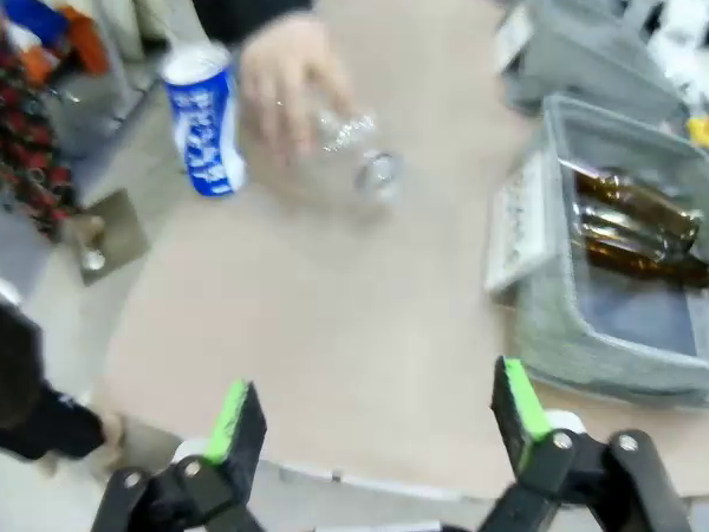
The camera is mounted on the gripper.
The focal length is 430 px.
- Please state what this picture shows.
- The picture shows a hand touching a clear container on a light-coloured table, with a can, grey bins and a pair of gripper fingers also in view.
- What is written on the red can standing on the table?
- The can on the table is blue and white rather than red, and its lettering is too blurred to read reliably.
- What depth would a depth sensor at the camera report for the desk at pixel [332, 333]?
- 0.312 meters
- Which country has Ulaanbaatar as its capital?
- Ulaanbaatar is the capital of Mongolia.
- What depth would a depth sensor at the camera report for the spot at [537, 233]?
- 0.292 meters
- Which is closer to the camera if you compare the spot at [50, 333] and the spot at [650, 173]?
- the spot at [650, 173]
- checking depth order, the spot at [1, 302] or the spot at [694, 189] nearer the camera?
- the spot at [694, 189]
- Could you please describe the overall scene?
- A blurry view from above shows a pale tabletop where a person's hand reaches for a transparent container beside a can. Grey plastic bins stand along the right side, one of them holding brown glass bottles. Two black gripper fingers with green strips extend into the view from the bottom.
